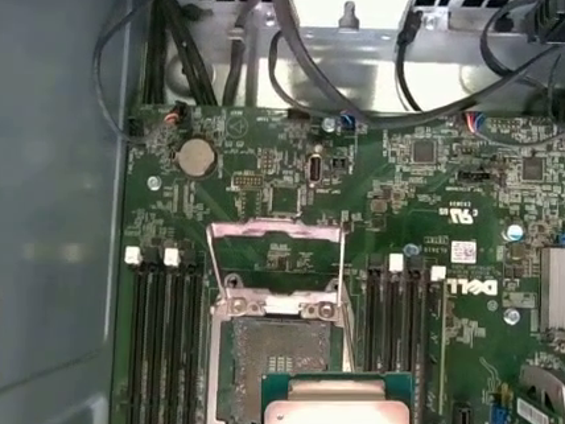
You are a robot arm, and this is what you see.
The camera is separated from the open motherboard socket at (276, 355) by 27.5 cm.
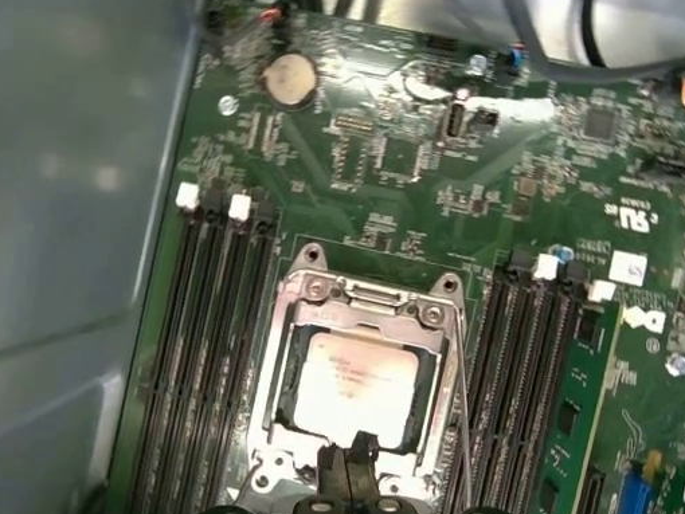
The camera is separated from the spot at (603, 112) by 21.4 cm.
